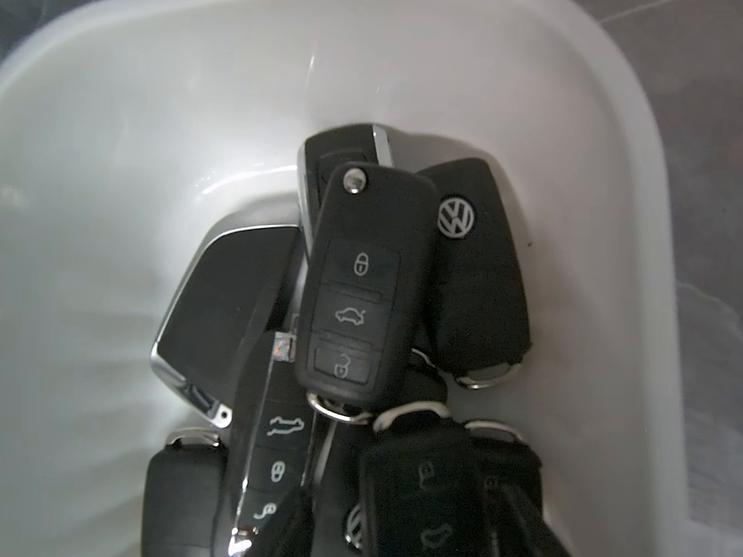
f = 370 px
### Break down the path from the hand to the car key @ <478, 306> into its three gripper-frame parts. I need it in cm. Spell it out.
three centimetres right; four centimetres up; four centimetres forward

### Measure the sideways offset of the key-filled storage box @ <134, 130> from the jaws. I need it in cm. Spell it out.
eight centimetres left

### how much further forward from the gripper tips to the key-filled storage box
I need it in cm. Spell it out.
six centimetres

